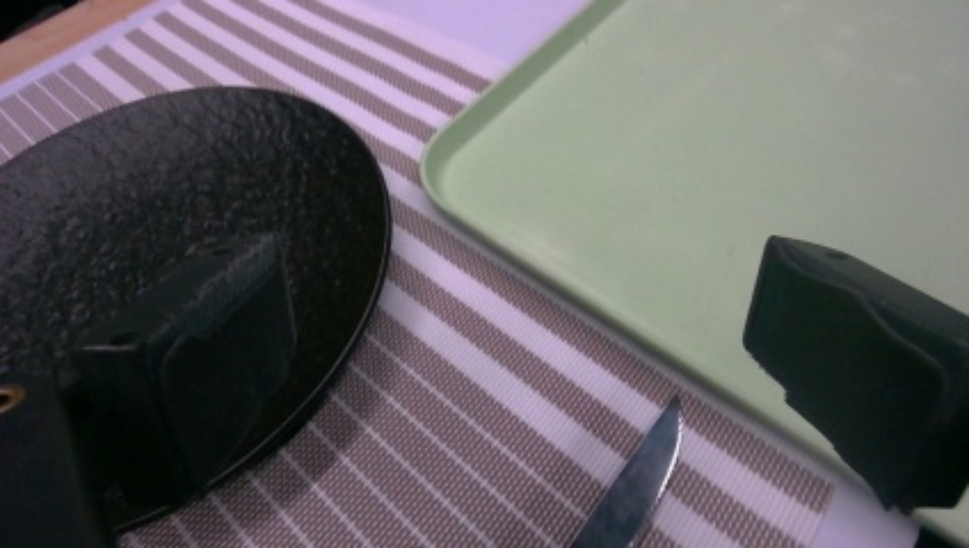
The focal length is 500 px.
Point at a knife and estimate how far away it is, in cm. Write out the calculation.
Pixel: (638, 480)
Edge pixels: (623, 471), (661, 496)
Span in the image = √((661 - 623)² + (496 - 471)²) = 45 px
True span ≈ 1.4 cm
Distance = focal length · true span / span in the image = 500 · 1.4 / 45 = 15.6 cm
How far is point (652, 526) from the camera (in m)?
0.16
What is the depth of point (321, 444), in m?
0.18
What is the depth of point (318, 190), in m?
0.22
